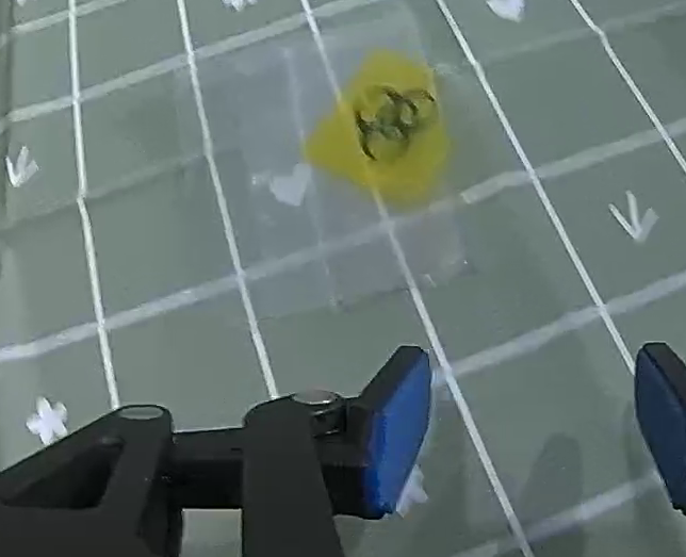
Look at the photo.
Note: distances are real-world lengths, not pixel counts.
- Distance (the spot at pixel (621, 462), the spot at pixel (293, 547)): 14 centimeters
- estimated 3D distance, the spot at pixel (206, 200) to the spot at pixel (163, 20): 9 centimeters
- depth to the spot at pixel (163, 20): 29 centimeters
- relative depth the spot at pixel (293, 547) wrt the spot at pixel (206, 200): -18 centimeters
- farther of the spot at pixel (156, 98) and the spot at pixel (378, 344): the spot at pixel (156, 98)
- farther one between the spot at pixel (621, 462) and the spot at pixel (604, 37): the spot at pixel (604, 37)
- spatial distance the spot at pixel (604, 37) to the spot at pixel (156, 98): 16 centimeters
